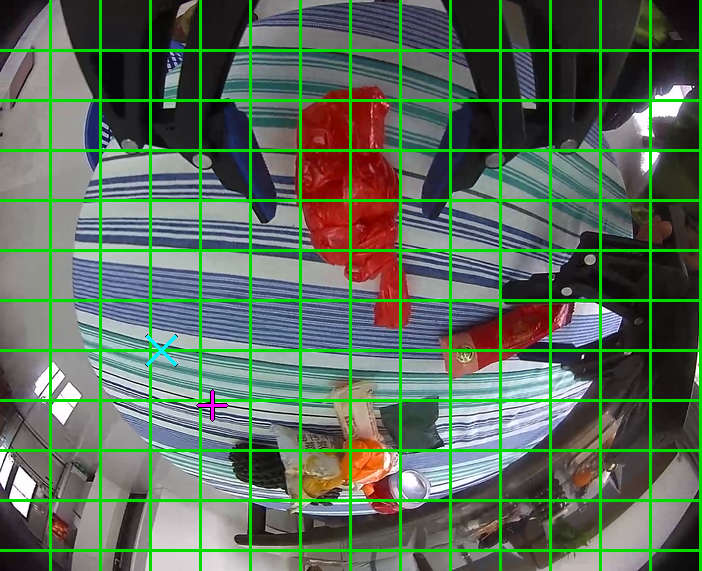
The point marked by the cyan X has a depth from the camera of 6.9 inches.
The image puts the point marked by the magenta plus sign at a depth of 8.1 inches.
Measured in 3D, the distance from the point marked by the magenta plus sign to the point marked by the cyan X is 2.8 inches.
